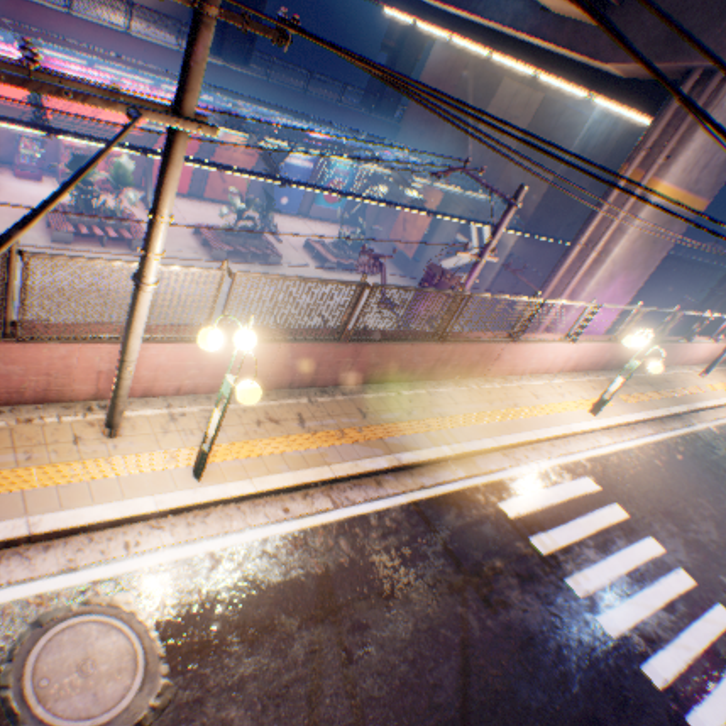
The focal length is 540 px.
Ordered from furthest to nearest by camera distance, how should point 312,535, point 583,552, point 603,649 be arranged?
point 583,552
point 603,649
point 312,535

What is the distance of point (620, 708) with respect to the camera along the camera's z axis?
7.25 m

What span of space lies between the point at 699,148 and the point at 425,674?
14.8 m

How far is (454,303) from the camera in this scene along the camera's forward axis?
10401mm

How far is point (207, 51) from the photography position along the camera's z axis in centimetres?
471

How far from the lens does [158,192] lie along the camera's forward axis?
529 centimetres

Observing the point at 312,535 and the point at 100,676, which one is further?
the point at 312,535

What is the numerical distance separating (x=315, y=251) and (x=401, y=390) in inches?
840

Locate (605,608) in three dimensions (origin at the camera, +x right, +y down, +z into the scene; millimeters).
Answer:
(3741, 3842, 8694)

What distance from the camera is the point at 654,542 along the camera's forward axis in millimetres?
10826

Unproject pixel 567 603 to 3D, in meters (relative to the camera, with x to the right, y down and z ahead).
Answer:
(3.08, 3.66, 8.43)

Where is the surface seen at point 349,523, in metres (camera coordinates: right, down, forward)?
(-0.22, 2.34, 7.82)

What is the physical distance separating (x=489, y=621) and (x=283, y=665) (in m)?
3.12

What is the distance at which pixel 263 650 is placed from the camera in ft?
19.0

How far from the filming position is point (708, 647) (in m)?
8.99

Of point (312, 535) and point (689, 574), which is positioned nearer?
point (312, 535)

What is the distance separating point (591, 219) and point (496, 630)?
1282 cm

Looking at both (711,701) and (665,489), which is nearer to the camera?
(711,701)

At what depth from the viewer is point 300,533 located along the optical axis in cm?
728

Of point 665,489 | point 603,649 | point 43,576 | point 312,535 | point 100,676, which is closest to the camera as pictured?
point 100,676

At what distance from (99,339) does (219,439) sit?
86.0 inches

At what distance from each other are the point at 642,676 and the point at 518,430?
4.92m

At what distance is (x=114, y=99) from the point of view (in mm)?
4505
